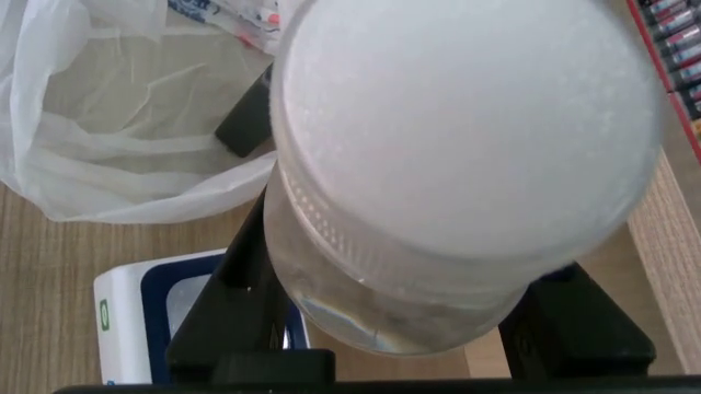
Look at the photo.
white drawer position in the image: not visible
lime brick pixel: not in this picture
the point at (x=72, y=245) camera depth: 219 mm
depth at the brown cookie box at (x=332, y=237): brown cookie box not visible
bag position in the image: (x=121, y=120)
